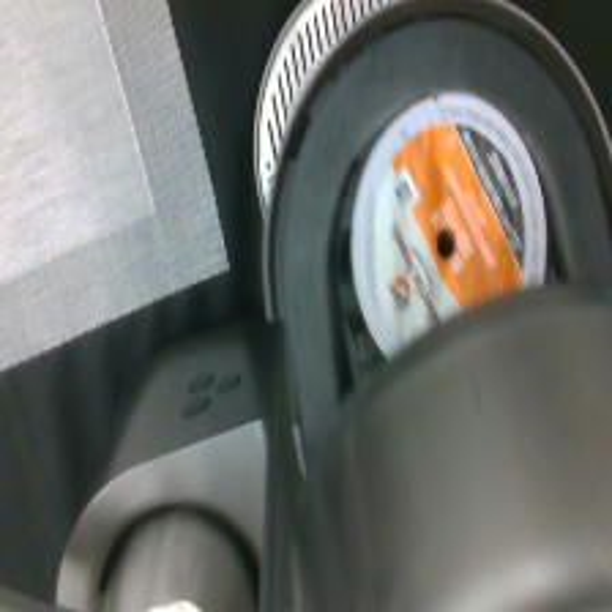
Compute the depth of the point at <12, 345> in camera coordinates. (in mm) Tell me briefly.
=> About 489 millimetres.
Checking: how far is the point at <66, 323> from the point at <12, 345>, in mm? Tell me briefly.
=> I'd say 41 millimetres.
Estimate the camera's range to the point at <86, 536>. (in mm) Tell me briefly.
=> I'd estimate 372 millimetres.
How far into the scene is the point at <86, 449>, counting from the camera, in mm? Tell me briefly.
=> 509 millimetres from the camera.
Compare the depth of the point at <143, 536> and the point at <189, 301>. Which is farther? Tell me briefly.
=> the point at <189, 301>
